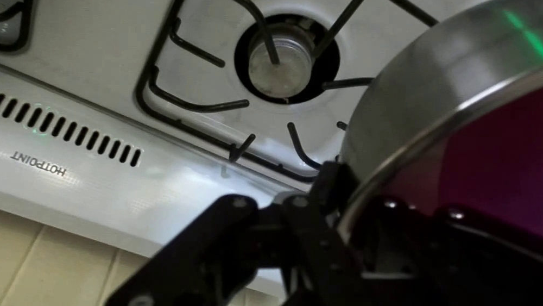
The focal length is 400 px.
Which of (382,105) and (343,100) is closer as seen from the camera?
(382,105)

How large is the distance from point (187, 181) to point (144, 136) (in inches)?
2.59

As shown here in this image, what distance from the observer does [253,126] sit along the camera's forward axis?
428 millimetres

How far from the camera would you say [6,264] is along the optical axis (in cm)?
39.2

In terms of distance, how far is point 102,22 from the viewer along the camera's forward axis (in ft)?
1.112

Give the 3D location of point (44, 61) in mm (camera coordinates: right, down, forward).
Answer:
(-215, -86, 370)

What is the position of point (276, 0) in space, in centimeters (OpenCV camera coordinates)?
(0.4, -12.9, 33.4)

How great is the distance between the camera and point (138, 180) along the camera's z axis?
39.7 cm

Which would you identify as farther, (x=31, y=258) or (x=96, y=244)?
(x=96, y=244)

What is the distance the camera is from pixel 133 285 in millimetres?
90

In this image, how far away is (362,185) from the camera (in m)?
0.133

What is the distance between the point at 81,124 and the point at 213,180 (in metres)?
0.145

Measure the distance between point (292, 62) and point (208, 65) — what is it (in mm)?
80

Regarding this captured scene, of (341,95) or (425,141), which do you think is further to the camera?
(341,95)

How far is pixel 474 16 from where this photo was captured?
0.132 meters

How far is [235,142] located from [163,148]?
7.9 cm

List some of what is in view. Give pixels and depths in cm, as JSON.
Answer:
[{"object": "back panel", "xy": [46, 130], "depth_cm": 37.3}]

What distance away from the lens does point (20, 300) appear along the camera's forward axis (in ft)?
1.263
